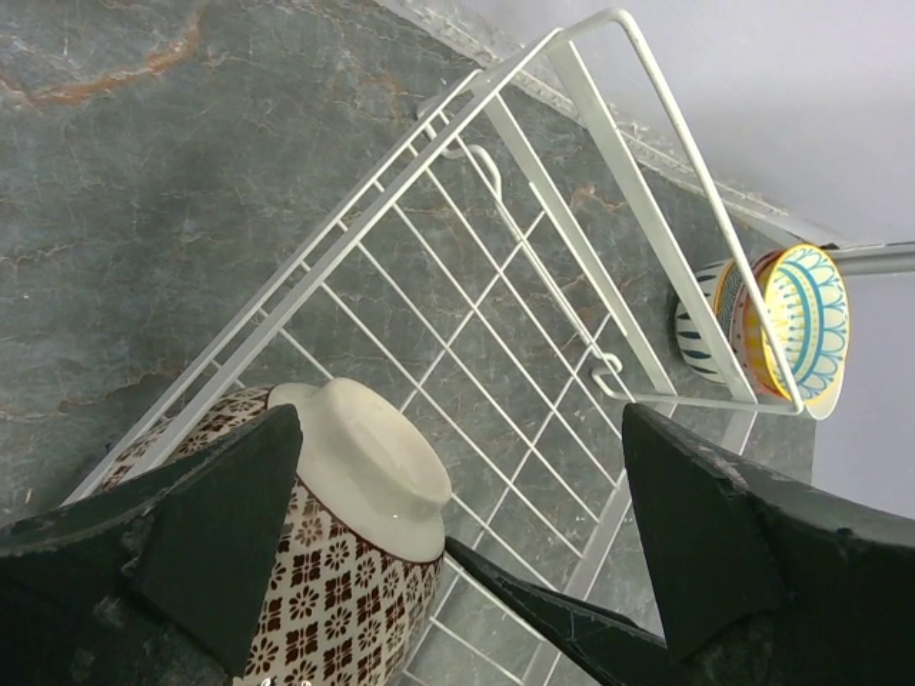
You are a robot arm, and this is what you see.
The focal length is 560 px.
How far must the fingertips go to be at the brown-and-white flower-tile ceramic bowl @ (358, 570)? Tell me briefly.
Approximately 2.0 inches.

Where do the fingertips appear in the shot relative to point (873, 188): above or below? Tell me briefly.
The fingertips appear below point (873, 188) in the shot.

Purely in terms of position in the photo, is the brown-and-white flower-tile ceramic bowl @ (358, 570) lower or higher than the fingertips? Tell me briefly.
The brown-and-white flower-tile ceramic bowl @ (358, 570) is lower in the photo.

